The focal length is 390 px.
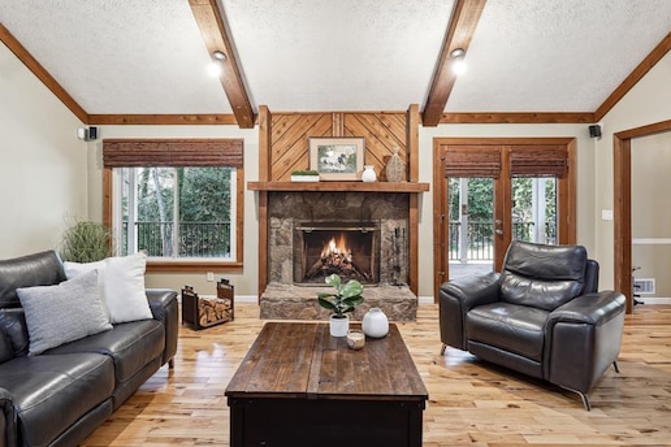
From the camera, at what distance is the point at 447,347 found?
3.54 m

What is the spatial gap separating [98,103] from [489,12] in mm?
4418

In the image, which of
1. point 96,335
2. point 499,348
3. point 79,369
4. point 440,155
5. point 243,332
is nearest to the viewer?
point 79,369

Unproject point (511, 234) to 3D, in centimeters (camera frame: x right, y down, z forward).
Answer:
(224, 13, 501)

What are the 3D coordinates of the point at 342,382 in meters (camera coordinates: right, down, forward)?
(0.03, 0.76, 1.92)

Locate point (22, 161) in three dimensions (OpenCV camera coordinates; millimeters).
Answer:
(-3092, -616, 3814)

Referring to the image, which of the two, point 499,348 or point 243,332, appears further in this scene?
point 243,332

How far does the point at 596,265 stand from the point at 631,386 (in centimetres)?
87

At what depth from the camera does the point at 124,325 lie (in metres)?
2.64

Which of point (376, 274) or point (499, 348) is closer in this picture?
point (499, 348)

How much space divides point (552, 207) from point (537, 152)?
739 mm

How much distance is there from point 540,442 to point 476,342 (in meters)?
0.93

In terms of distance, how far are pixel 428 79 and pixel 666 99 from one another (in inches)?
91.4

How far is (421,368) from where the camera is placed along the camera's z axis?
314 centimetres

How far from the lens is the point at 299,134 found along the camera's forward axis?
4.87m

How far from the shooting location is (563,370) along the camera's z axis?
2618 mm

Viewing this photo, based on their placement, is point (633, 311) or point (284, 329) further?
point (633, 311)

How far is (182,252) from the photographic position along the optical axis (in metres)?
5.19

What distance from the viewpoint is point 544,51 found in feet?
12.5

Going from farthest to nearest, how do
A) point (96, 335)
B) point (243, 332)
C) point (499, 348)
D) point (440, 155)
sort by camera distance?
point (440, 155), point (243, 332), point (499, 348), point (96, 335)

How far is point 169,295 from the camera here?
300 centimetres

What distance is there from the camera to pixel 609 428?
2.36 meters

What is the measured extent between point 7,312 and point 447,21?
155 inches
